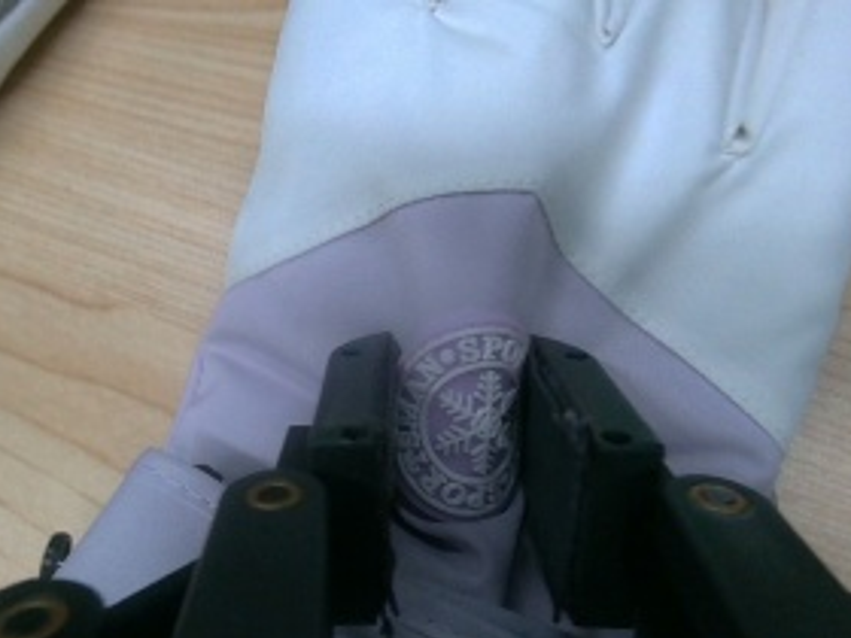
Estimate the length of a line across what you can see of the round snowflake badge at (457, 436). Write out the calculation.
Actual size ~ 2.6 cm
Opposite edges: (451, 518), (465, 333)
Size in the image = sqrt((465 - 451)**2 + (518 - 333)**2) = 186 px
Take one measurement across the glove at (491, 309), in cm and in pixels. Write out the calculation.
Actual size ~ 10.1 cm
Opposite edges: (245, 211), (792, 430)
Size in the image = sqrt((792 - 245)**2 + (430 - 211)**2) = 589 px
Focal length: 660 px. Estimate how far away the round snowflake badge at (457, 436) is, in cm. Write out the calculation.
Distance = focal length * actual size / size in the image = 660 * 2.6 / 186 = 9.2 cm
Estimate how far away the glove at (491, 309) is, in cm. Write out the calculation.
Distance = focal length * actual size / size in the image = 660 * 10.1 / 589 = 11.3 cm
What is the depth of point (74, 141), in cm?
15.7
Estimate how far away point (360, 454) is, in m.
0.071
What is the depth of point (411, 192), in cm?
11.6
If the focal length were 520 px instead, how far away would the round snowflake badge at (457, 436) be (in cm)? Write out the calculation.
Distance = focal length * actual size / size in the image = 520 * 2.6 / 186 = 7.3 cm
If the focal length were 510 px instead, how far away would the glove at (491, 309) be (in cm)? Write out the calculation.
Distance = focal length * actual size / size in the image = 510 * 10.1 / 589 = 8.7 cm
